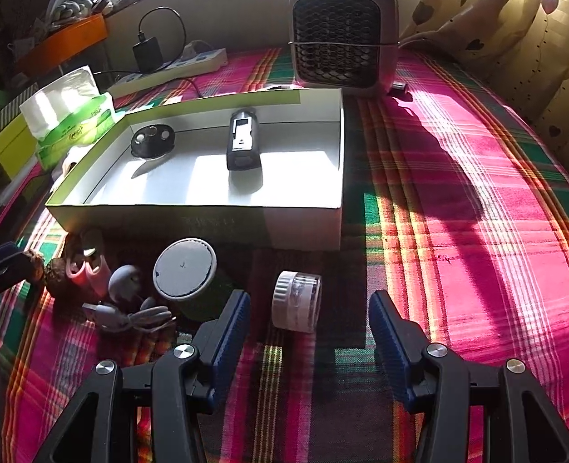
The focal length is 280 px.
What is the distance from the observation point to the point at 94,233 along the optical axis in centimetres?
16.6

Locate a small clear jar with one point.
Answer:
(297,301)

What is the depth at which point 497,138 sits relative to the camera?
210 mm

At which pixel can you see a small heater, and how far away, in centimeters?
[344,38], 22.3 centimeters

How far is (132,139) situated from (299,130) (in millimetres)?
166

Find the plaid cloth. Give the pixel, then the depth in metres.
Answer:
(468, 239), 0.146 metres

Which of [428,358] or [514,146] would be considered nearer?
[428,358]

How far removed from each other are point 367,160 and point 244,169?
0.095 m

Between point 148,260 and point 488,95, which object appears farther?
point 488,95

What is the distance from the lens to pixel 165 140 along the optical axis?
0.807 ft

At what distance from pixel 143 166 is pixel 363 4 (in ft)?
0.851

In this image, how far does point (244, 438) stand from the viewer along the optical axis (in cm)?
9.9

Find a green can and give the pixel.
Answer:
(189, 278)

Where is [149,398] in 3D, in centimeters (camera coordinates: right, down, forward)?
(-4.1, 4.9, 6.6)

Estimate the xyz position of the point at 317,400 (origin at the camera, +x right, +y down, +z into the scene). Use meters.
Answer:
(0.013, 0.075, 0.108)

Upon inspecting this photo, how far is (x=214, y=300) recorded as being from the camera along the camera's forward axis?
0.132 m

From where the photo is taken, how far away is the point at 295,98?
22.9 centimetres

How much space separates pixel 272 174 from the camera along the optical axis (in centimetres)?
20.4

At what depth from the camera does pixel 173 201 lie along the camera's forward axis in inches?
7.95

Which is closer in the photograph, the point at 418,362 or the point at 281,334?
the point at 418,362

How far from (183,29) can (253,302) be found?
2.125 ft

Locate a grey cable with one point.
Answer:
(128, 315)
